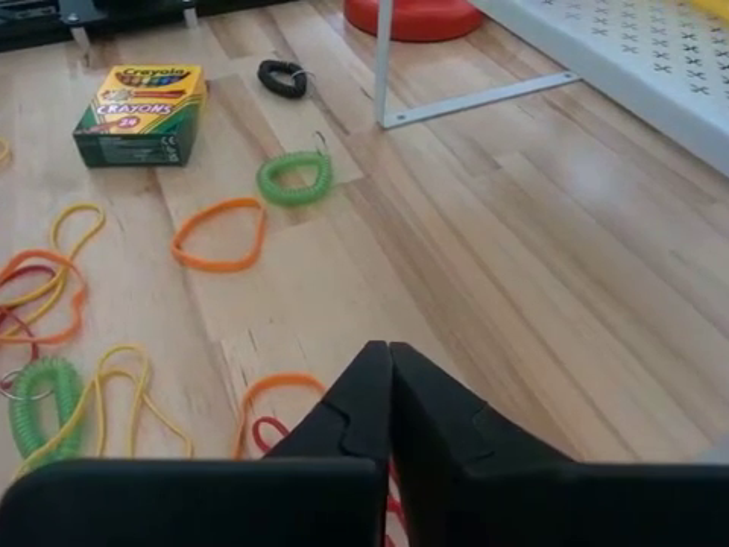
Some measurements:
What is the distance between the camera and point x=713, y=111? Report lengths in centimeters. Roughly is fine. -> 16 cm.
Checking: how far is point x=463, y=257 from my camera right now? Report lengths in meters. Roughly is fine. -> 0.31 m.
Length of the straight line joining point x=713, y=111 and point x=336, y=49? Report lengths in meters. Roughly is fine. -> 0.38 m.
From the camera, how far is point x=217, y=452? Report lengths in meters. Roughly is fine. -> 0.22 m.
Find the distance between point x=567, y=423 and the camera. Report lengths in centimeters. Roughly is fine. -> 24 cm.
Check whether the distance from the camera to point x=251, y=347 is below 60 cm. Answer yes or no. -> Yes.
